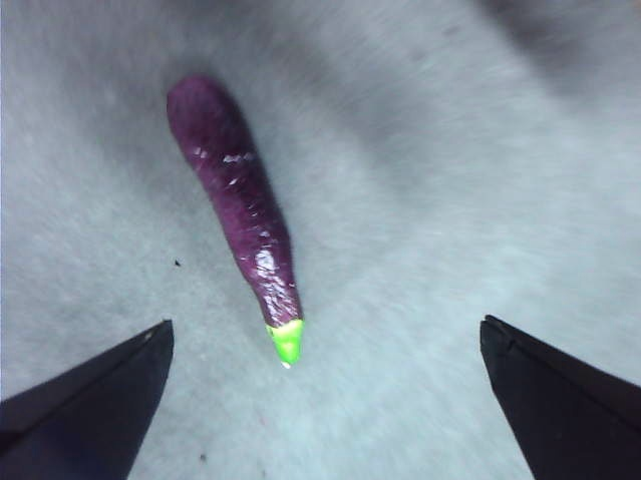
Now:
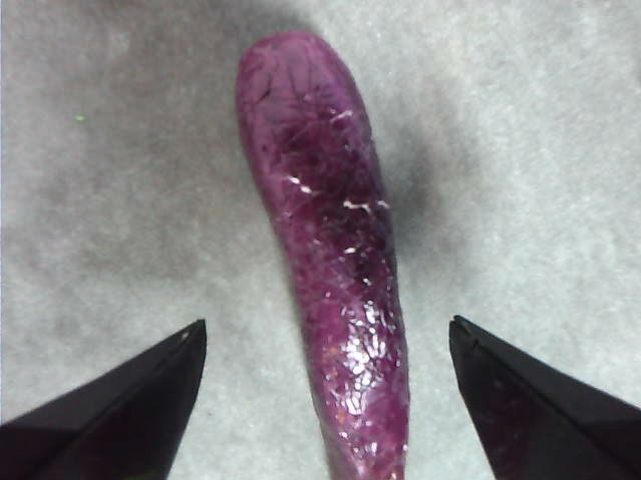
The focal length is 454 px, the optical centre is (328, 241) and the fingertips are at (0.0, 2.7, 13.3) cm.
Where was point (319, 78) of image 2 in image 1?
[202, 98]
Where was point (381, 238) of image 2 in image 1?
[250, 172]
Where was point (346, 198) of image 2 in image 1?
[225, 156]
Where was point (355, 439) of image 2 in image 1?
[262, 279]
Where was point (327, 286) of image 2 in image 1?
[226, 200]
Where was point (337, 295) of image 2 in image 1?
[232, 204]
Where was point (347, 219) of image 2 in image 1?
[227, 167]
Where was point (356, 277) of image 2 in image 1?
[240, 194]
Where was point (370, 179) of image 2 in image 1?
[238, 144]
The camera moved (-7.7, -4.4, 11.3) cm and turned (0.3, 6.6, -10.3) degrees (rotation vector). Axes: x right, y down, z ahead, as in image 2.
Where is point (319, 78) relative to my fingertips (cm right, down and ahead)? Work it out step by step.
Match in image 1: (202, 98)
Lens distortion: small
With the camera's turn undone = (202, 98) rotated by (-0.3, -6.6, 10.3) degrees = (173, 70)
Shift in x = 173 - 319 = -146 px
Pixels from centre = 173 - 328 = -155 px
Depth = (focal length × move right - pixels from centre × move ahead) / shift = (454 × (-7.7) - (-155) × 11.3) / (-146) = (-3495.8 - (-1751.5)) / (-146) = -1744.3 / (-146) = 11.9 cm
Right of the camera = (x - centre x) × depth / focal length = (319 - 328) × 11.9 / 454 = -0.2 cm
Down from the camera = (y - centre y) × depth / focal length = (78 - 241) × 11.9 / 454 = -4.3 cm
Offset = (right, down, depth) - fingertips = (-0.2, -4.3, 11.9) - (0.0, 2.7, 13.3) = (-0.2, -7.0, -1.4) cm
Is that point where the fingertips would close? no
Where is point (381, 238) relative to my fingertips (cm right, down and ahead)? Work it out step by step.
Match in image 1: (250, 172)
Lens distortion: small
With the camera's turn undone = (250, 172) rotated by (-0.3, -6.6, 10.3) degrees = (209, 155)
Shift in x = 209 - 381 = -172 px
Pixels from centre = 209 - 328 = -119 px
Depth = (focal length × move right - pixels from centre × move ahead) / shift = (454 × (-7.7) - (-119) × 11.3) / (-172) = (-3495.8 - (-1344.7)) / (-172) = -2151.1 / (-172) = 12.5 cm
Right of the camera = (x - centre x) × depth / focal length = (381 - 328) × 12.5 / 454 = 1.5 cm
Down from the camera = (y - centre y) × depth / focal length = (238 - 241) × 12.5 / 454 = -0.1 cm
Offset = (right, down, depth) - fingertips = (1.5, -0.1, 12.5) - (0.0, 2.7, 13.3) = (1.5, -2.8, -0.8) cm
Is that point where the fingertips would close? no
